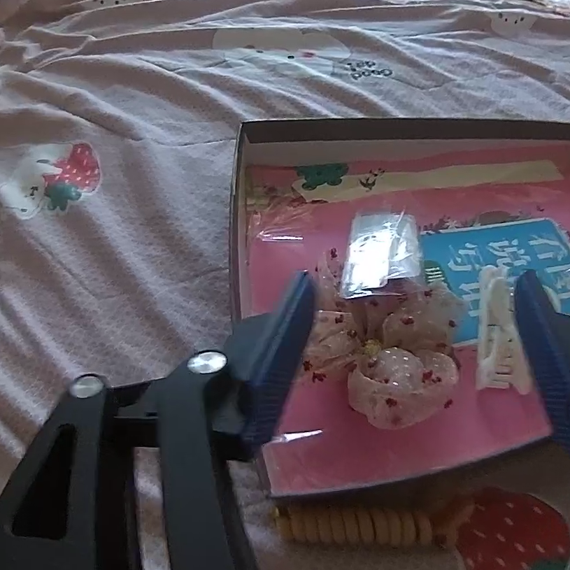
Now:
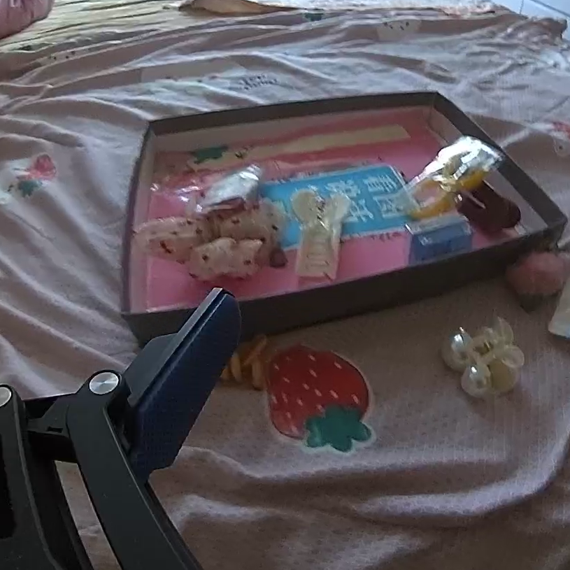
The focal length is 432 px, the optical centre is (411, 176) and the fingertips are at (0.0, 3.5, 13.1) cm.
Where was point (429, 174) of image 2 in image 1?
out of view
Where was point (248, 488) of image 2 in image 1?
out of view
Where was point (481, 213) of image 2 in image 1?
out of view
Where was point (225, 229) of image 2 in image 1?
[390, 330]
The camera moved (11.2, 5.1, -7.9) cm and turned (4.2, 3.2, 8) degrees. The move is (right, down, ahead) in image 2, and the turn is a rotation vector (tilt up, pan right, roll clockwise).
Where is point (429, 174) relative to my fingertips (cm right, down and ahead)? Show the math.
In image 1: out of view, so can't triangulate
Estimated depth ≈ 34.5 cm
Right of the camera = (x − centre x) × depth / focal length = (429 − 411) × 34.5 / 432 = 1.4 cm
Down from the camera = (y − centre y) × depth / focal length = (174 − 176) × 34.5 / 432 = -0.2 cm
From the fingertips = (right, down, depth) − fingertips = (1.4, -0.2, 34.5) − (0.0, 3.5, 13.1) = (1.4, -3.7, 21.4) cm
Is that point where the fingertips would close? no
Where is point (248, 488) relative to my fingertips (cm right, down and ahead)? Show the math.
In image 1: out of view, so can't triangulate
Estimated depth ≈ 14.5 cm
Right of the camera ≈ -7.3 cm
Down from the camera ≈ 13.9 cm
From the fingertips = (right, down, depth) − fingertips = (-7.3, 13.9, 14.5) − (0.0, 3.5, 13.1) = (-7.3, 10.4, 1.4) cm
Is that point where the fingertips would close? no
